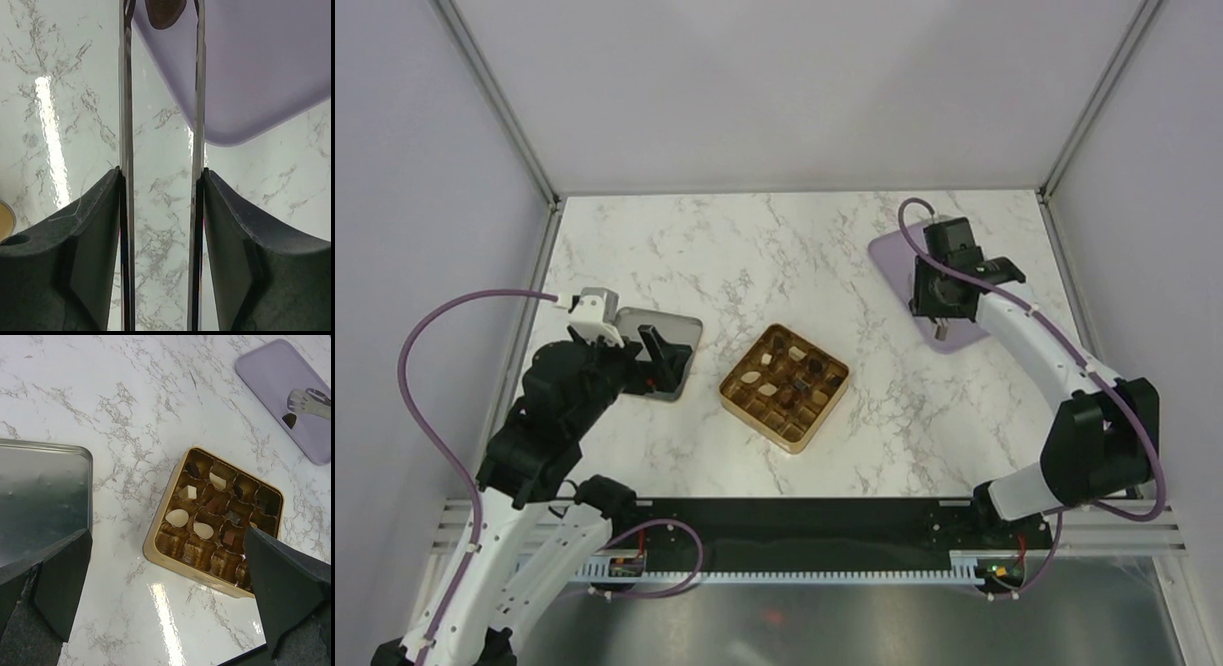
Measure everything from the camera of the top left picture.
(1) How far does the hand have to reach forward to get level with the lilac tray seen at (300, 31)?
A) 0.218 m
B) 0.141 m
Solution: B
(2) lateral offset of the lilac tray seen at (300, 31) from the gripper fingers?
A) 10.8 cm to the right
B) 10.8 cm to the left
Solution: A
